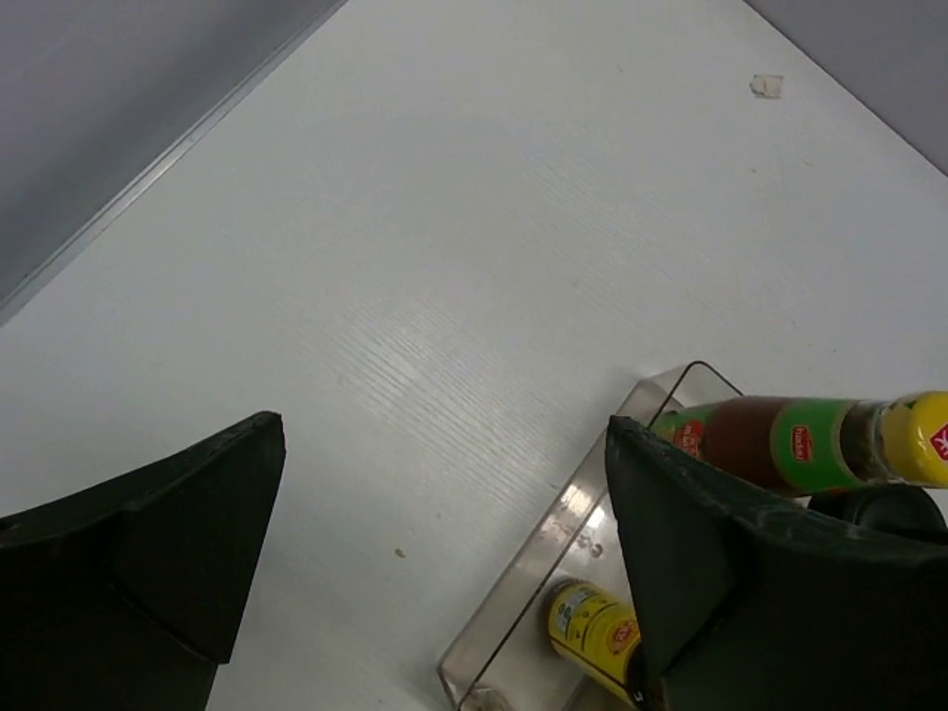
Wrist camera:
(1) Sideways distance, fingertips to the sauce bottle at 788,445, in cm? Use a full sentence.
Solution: Laterally, the sauce bottle at 788,445 lies away from the gripper tips by 14.2 centimetres to the right.
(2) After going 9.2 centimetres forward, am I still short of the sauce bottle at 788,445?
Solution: nope
